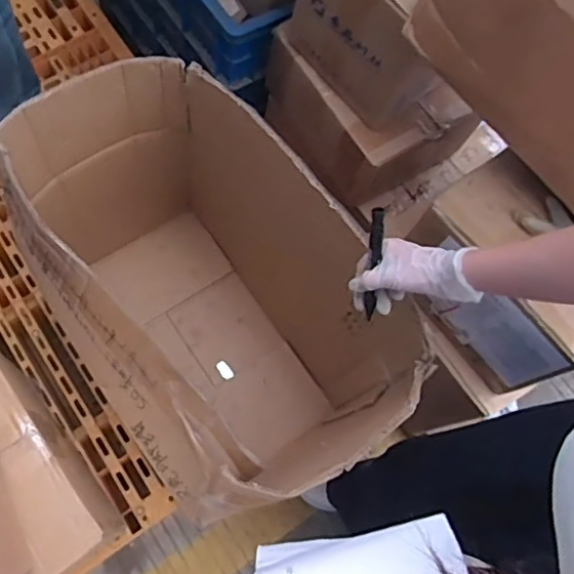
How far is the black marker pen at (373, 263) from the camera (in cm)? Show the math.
Edge pixels: (379, 206), (368, 321)
Real size across the view ≈ 12.4 cm
Apparent size = √((379 - 368)² + (321 - 206)²) = 116 px
Focal length ≈ 600 px
Depth = focal length × real size / apparent size = 600 × 12.4 / 116 = 64.1 cm
